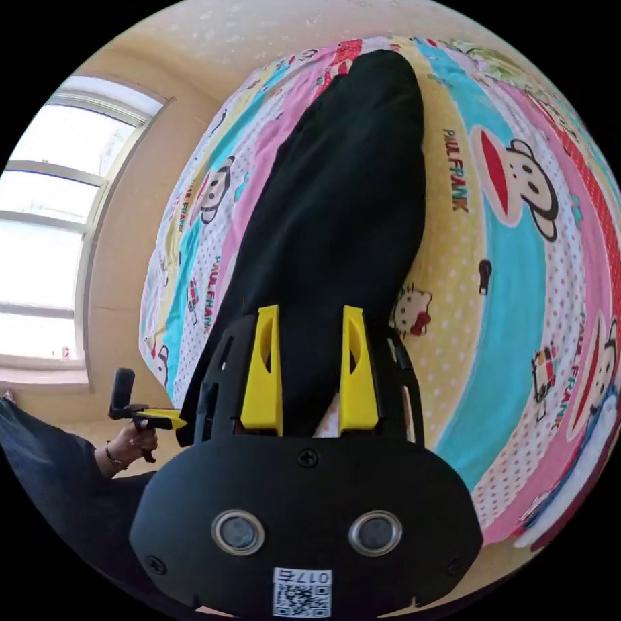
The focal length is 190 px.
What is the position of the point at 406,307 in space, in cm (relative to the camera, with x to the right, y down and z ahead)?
(10.0, -0.4, 18.1)

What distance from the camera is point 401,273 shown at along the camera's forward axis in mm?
172

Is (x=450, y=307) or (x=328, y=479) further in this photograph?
(x=450, y=307)

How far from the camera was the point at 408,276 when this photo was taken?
0.182 meters

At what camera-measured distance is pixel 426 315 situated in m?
0.171

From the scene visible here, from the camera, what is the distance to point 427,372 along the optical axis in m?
0.165

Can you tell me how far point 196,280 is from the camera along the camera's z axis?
15.63 inches

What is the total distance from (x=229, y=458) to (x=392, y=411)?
59 mm

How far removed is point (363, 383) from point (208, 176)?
650 millimetres

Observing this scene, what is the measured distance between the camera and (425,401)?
0.162m

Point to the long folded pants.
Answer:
(341, 199)

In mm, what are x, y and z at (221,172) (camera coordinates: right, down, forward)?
(-245, -382, 401)

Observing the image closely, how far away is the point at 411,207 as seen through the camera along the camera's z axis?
0.533 feet

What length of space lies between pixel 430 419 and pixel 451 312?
0.380 feet

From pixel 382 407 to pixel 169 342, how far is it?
1.897 feet

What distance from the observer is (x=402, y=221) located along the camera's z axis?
0.166 metres

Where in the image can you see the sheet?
(509, 307)

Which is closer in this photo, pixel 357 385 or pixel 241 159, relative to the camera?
pixel 357 385

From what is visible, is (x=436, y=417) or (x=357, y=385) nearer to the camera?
(x=357, y=385)
